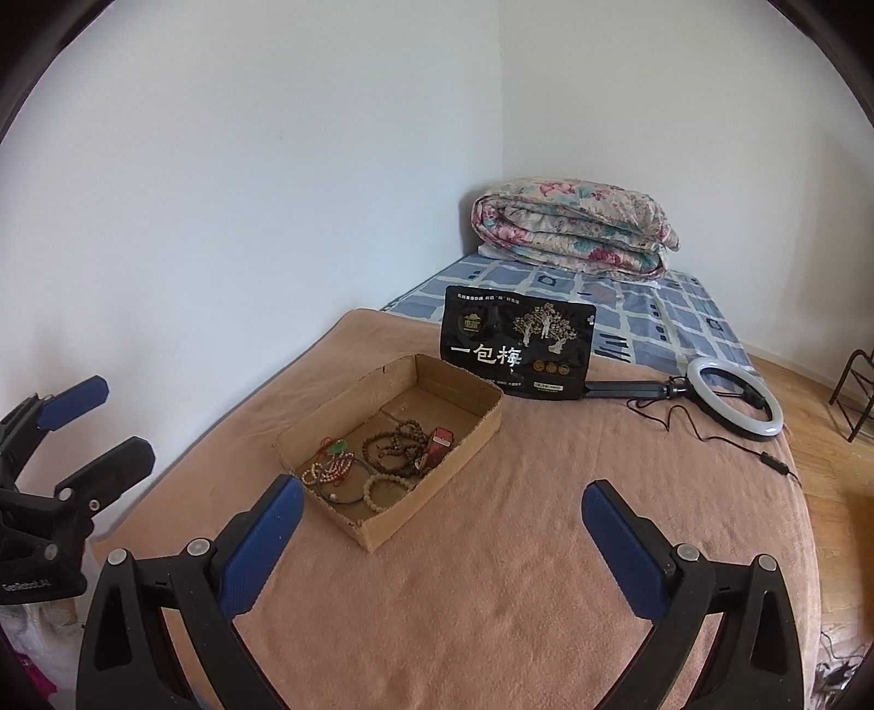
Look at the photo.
What's the overall length of the black snack bag (centimetres)? Number only.
=> 22.9
What's the range from the camera to the black snack bag (centimetres)? Number only.
=> 49.7
Verify: width of the black snack bag > 10 centimeters? Answer yes or no.
=> yes
